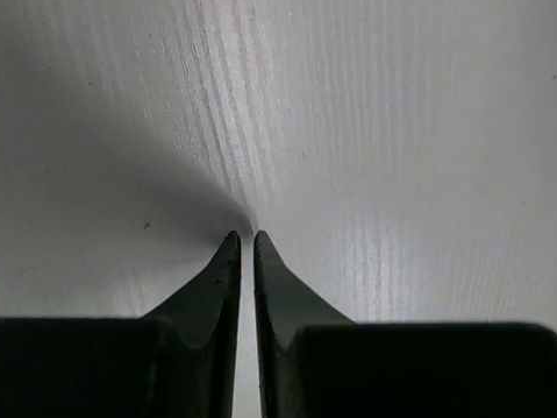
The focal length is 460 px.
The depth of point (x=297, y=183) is 15.0 centimetres.
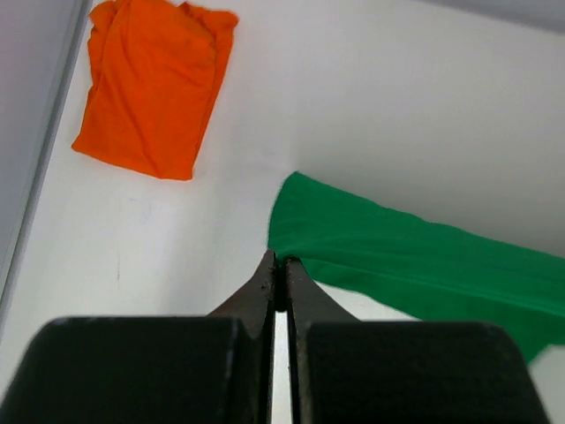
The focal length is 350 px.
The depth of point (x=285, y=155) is 49.1 centimetres.
